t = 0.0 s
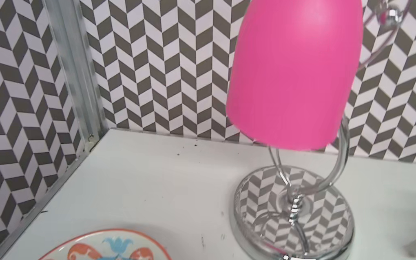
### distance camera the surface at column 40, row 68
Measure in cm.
38.8 cm.

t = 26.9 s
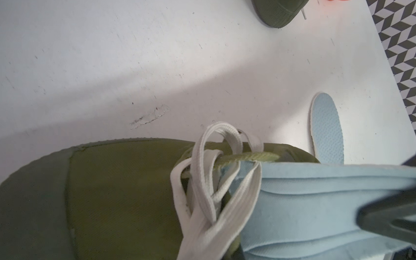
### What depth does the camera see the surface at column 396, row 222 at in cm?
10.2 cm.

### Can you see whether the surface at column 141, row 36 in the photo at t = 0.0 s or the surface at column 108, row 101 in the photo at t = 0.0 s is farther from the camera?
The surface at column 108, row 101 in the photo at t = 0.0 s.

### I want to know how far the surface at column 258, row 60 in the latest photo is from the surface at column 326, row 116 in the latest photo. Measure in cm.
16.2 cm.

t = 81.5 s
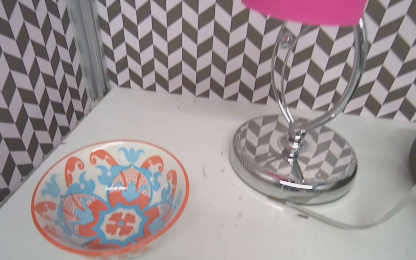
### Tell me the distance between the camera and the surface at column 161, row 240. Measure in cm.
23.8 cm.

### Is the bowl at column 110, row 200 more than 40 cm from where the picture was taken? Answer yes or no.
No.

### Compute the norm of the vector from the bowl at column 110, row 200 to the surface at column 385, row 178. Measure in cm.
31.3 cm.

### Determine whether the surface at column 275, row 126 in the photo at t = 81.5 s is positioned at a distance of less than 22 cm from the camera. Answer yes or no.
No.

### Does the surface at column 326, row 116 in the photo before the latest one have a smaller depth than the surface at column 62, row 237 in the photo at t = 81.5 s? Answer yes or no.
No.

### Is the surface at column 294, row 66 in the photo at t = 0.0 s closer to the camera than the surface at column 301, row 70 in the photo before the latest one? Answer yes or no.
Yes.

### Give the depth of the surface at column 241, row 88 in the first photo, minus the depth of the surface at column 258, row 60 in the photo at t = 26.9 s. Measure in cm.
-6.4 cm.

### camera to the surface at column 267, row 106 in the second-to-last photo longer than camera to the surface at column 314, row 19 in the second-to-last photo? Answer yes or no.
No.

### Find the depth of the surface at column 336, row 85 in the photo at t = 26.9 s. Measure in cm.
32.0 cm.

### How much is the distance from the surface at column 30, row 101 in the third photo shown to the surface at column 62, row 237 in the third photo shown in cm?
24.9 cm.

